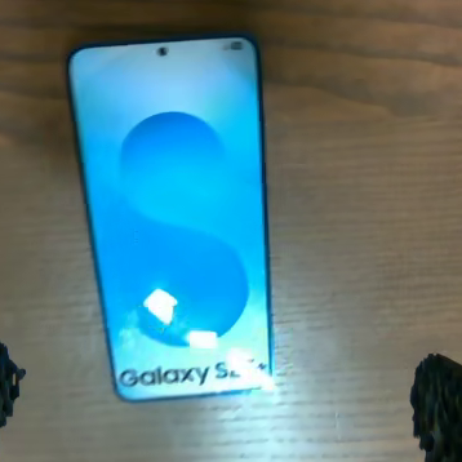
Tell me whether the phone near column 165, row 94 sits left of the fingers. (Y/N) Y
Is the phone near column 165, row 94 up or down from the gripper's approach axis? It's up in the gripper's frame.
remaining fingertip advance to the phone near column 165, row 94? 0.099 metres along the approach axis.
